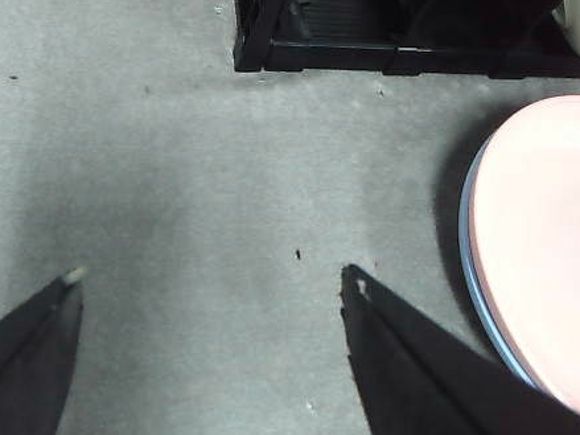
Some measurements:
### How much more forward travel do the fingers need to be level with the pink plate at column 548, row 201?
Around 21.8 cm

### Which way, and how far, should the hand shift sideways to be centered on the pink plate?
19.8 cm right

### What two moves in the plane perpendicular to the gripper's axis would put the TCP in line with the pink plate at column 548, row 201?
19.8 cm right; 8.7 cm down

